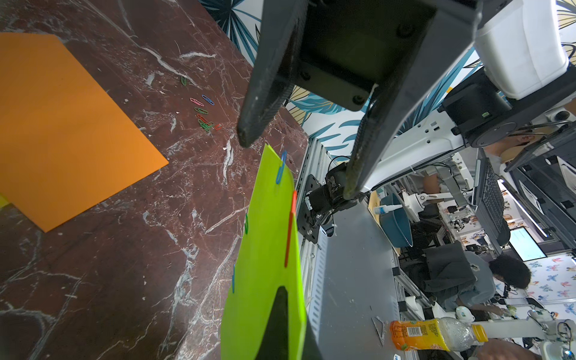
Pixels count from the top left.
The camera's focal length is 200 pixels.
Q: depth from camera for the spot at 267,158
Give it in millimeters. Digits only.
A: 144
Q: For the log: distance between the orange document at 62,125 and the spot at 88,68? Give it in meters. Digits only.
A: 0.10
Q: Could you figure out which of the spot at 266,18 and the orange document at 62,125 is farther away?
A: orange document at 62,125
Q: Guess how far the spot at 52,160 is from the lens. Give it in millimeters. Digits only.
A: 220
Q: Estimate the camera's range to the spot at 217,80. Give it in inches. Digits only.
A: 19
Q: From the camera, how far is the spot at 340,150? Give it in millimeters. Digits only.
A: 798
